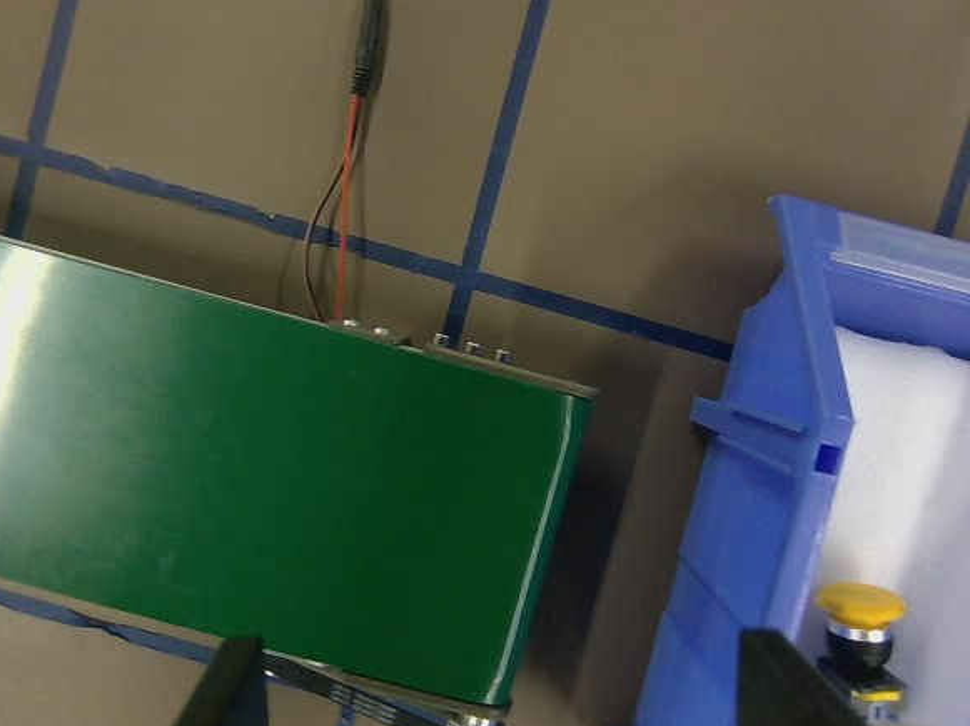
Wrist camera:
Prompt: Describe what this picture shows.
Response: A green conveyor belt with red and black wires sits beside a blue plastic bin holding a yellow-topped object, on a brown surface marked with a grid of blue tape.

Prompt: How far forward along the approach axis does the yellow button @ <858, 631> sit relative to the gripper's fingertips?
Response: 0.197 metres

Prompt: Which way should the end effector shift to line up with the yellow button @ <858, 631>, left or right?
Response: Right

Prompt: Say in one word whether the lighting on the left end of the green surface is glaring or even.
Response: Glaring

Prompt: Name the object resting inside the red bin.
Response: The bin is blue, not red.

